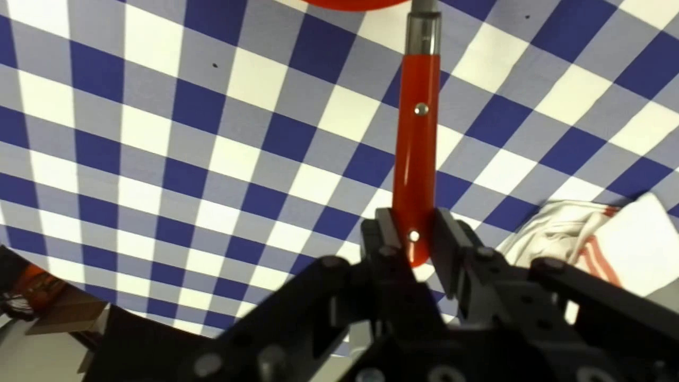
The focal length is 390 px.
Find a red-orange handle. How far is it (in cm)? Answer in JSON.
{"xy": [418, 107], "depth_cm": 15.0}
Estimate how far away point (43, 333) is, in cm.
135.8
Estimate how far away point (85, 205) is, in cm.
42.3
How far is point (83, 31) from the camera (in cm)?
29.6
